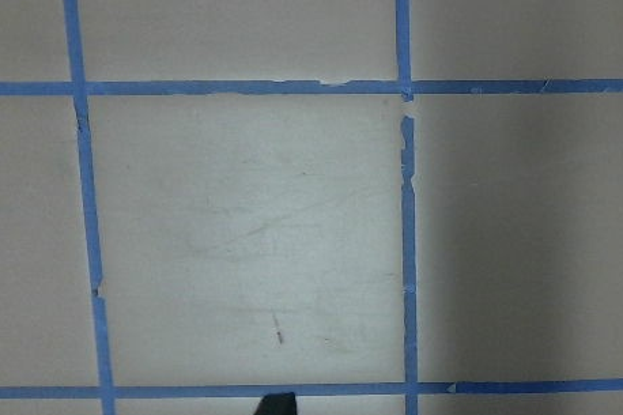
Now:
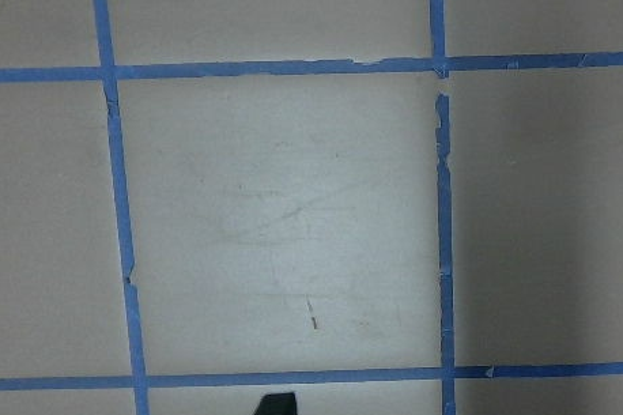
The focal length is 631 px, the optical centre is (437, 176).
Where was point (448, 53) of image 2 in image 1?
[413, 77]
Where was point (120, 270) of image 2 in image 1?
[88, 282]
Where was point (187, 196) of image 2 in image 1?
[155, 211]
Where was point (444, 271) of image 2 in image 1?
[408, 288]
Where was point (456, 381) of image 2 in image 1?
[419, 397]
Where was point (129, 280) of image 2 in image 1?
[97, 293]
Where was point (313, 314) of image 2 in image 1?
[279, 329]
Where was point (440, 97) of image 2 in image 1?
[404, 119]
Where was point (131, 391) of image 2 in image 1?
[98, 401]
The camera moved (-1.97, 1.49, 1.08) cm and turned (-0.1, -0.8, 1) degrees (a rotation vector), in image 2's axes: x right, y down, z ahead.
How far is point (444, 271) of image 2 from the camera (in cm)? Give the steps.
Match in image 1: (408, 288)
Lens distortion: small
Without the rotation = (408, 288) rotated by (0.1, 0.8, -1) degrees = (419, 287)
Parallax in x = 419 - 444 = -25 px
Pixels from centre = 419 - 437 = -18 px
Depth = (focal length * move right - pixels from centre * move ahead) / parallax = (631 * (-1.97) - (-18) * 1.08) / (-25) = (-1243.07 - (-19.44)) / (-25) = -1223.63 / (-25) = 48.9 cm
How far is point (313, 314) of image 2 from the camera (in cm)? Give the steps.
Match in image 1: (279, 329)
Lens distortion: small
Without the rotation = (279, 329) rotated by (0.1, 0.8, -1) degrees = (291, 330)
Parallax in x = 291 - 313 = -22 px
Pixels from centre = 291 - 437 = -146 px
Depth = (focal length * move right - pixels from centre * move ahead) / parallax = (631 * (-1.97) - (-146) * 1.08) / (-22) = (-1243.07 - (-157.68)) / (-22) = -1085.39 / (-22) = 49.3 cm
